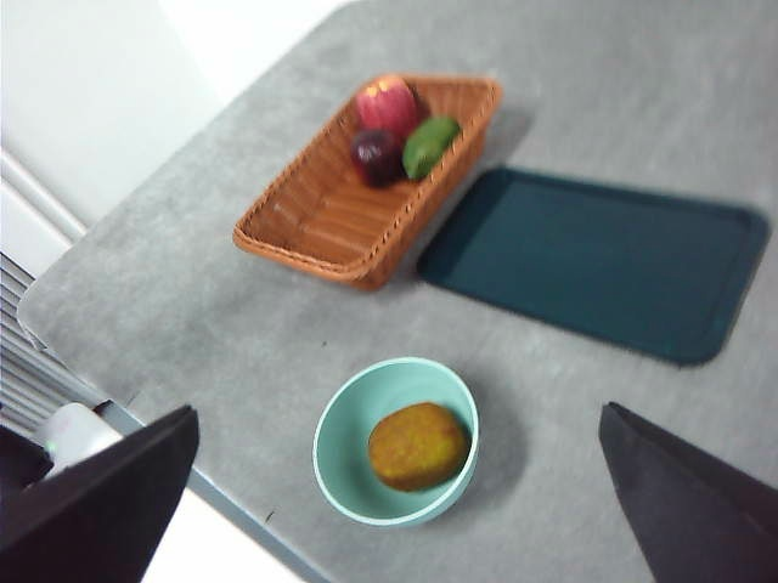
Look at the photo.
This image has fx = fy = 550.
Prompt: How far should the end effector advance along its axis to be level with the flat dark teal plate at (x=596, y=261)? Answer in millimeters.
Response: about 343 mm

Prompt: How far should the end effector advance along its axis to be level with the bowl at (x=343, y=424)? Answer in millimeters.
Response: about 240 mm

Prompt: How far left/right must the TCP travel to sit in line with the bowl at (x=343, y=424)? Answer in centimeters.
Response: 4 cm to the left

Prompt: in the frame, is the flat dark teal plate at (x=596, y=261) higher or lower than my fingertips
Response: higher

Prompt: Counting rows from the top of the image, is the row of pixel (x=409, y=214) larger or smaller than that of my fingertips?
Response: smaller

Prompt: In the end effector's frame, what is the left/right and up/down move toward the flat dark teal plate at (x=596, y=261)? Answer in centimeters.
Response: 17 cm to the right; 8 cm down

